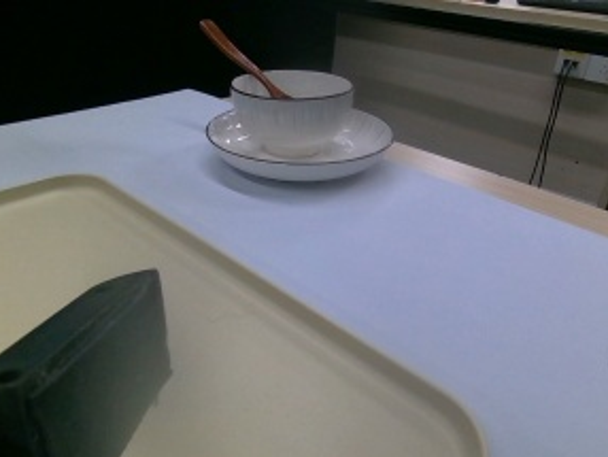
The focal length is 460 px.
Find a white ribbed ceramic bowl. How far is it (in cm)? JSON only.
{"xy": [294, 124], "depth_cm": 39.9}
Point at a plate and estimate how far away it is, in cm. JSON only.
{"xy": [262, 164], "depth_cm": 38.3}
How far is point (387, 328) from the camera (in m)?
0.263
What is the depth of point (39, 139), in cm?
46.8
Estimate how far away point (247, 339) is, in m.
0.245
